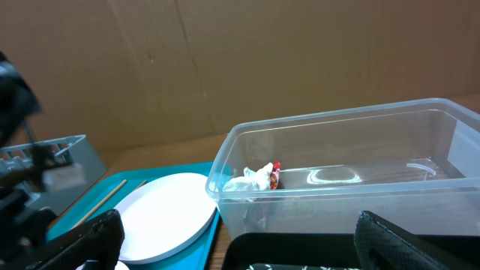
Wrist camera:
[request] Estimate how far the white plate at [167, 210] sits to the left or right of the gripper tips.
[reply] Roughly 119 millimetres left.
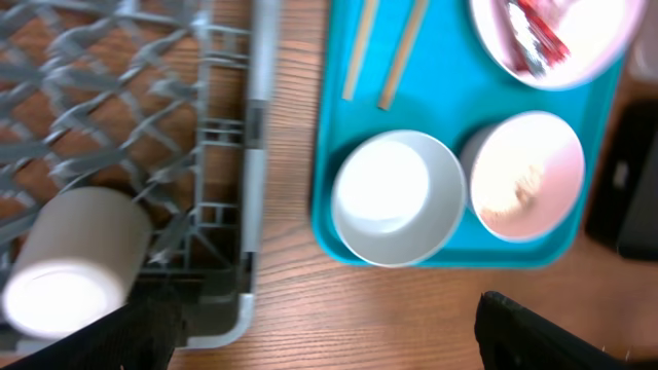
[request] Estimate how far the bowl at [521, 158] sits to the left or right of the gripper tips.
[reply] Roughly 195 millimetres right.
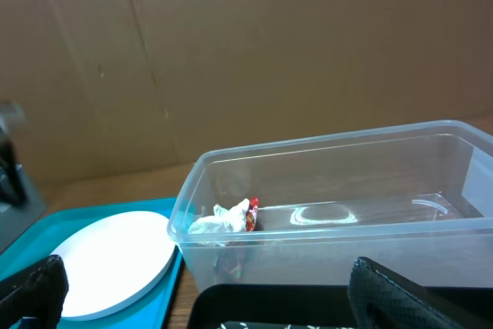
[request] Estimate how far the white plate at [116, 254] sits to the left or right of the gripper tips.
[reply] Roughly 127 millimetres left.
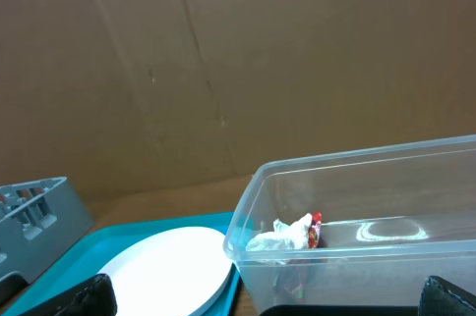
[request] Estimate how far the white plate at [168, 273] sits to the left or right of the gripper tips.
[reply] Roughly 127 millimetres left.
